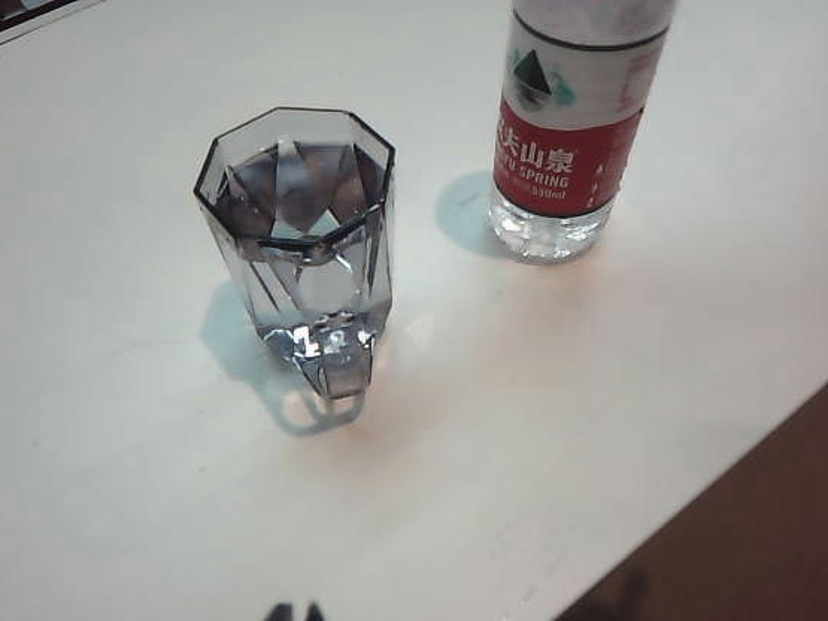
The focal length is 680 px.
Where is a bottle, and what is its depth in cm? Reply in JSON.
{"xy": [581, 55], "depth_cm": 26.5}
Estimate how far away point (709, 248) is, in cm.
36.2
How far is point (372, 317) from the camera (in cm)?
31.1
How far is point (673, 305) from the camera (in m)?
0.344
